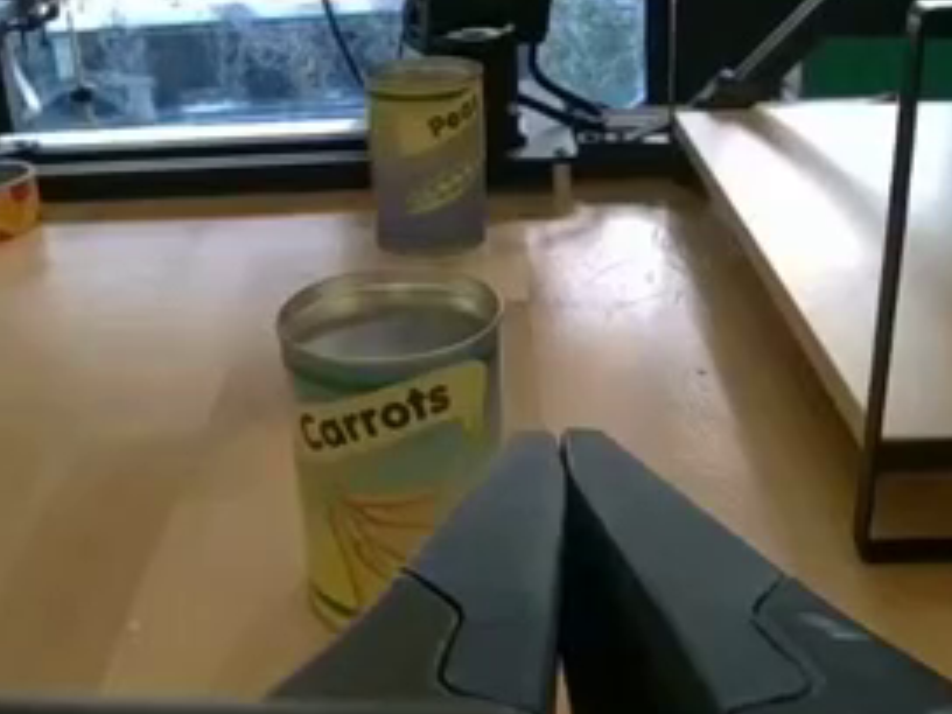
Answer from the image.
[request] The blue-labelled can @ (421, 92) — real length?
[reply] Around 10.7 centimeters.
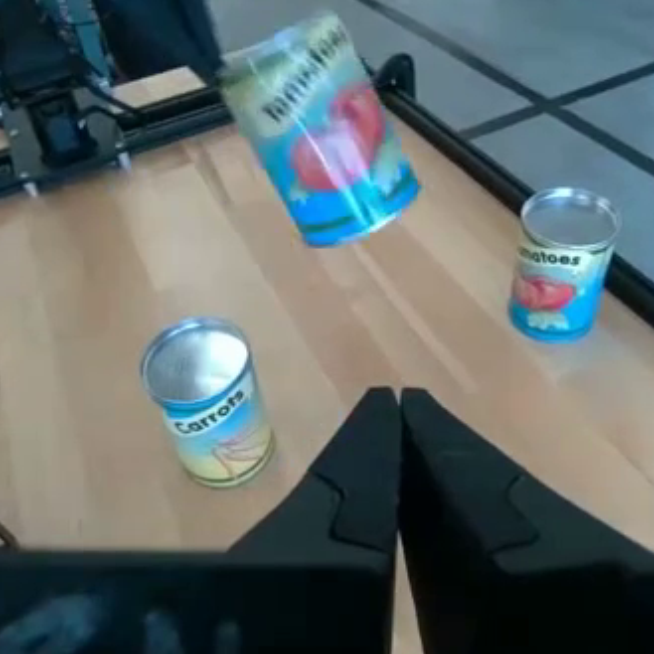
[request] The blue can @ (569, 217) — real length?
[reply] Around 11.4 centimeters.
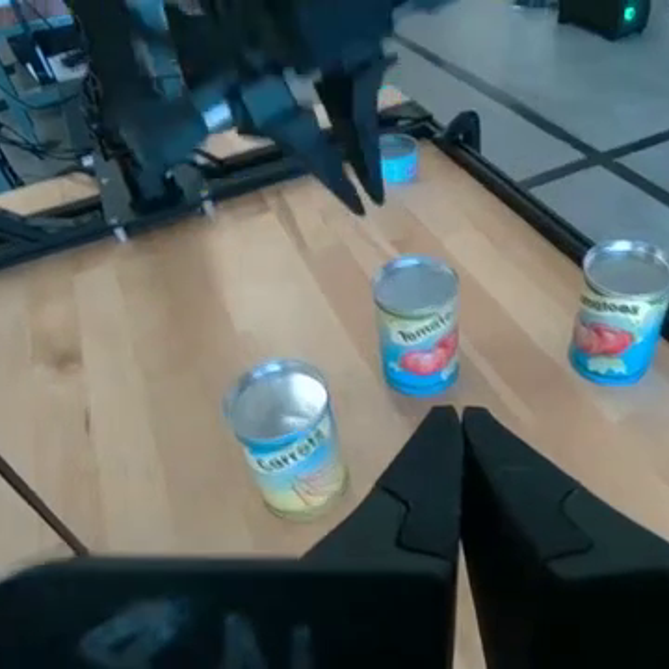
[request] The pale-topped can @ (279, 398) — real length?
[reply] Around 11.1 centimeters.
